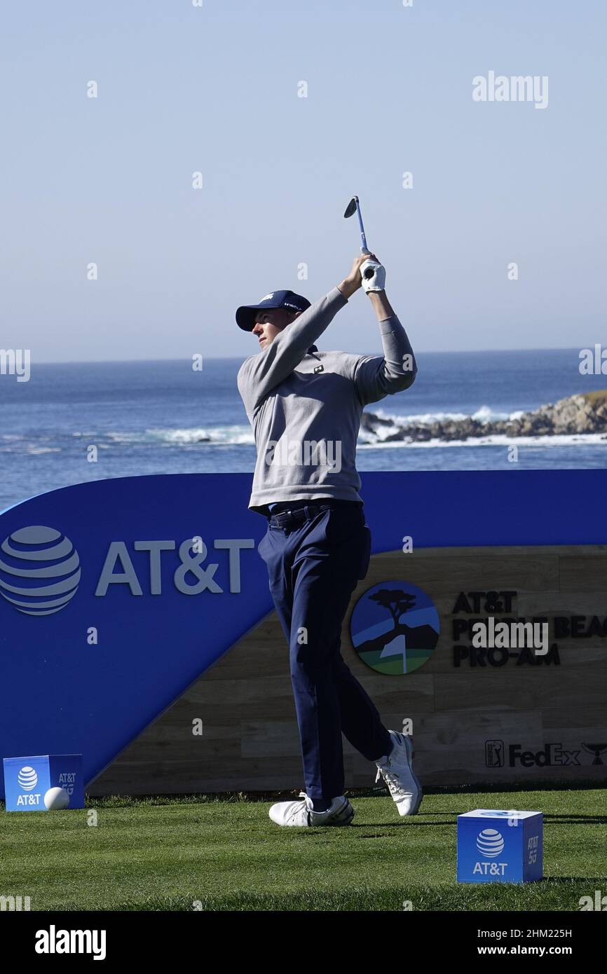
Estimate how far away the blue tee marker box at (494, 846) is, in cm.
687.1
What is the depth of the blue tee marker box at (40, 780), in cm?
1071.1
